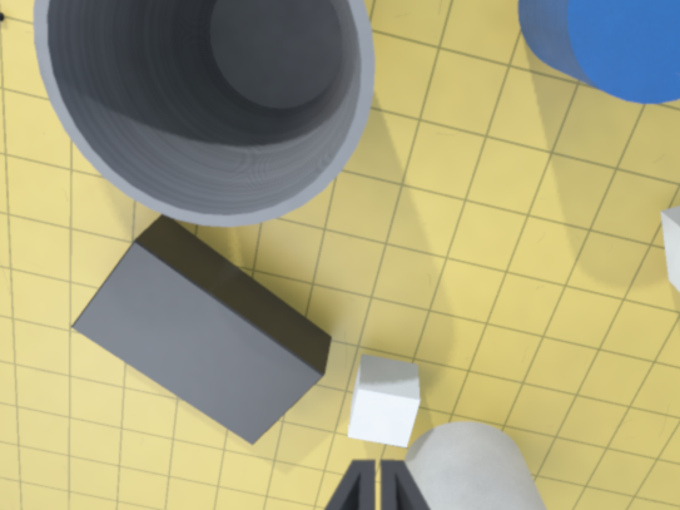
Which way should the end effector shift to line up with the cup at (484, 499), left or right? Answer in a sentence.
To line up with the cup at (484, 499), the gripper must shift right.
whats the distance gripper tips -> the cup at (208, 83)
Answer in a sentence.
Measured at the fingertips, my distance to the cup at (208, 83) is 5.8 inches.
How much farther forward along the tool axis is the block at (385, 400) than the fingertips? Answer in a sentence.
Only counting the approach direction, the block at (385, 400) is forward of the fingertip plane by 4.7 inches.
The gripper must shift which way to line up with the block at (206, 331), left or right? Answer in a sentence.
The lateral correction needed for the block at (206, 331) is to the left.
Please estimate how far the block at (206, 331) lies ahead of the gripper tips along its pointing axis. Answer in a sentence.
Along where the gripper points, the separation between its tips and the block at (206, 331) is 4.5 inches.
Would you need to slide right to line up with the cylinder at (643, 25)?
Yep
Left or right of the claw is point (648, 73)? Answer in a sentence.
In this image, point (648, 73) sits on the gripper's right.
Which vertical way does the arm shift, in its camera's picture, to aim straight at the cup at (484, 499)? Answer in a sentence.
In the wrist camera image, pointing straight at the cup at (484, 499) requires the gripper to move down.
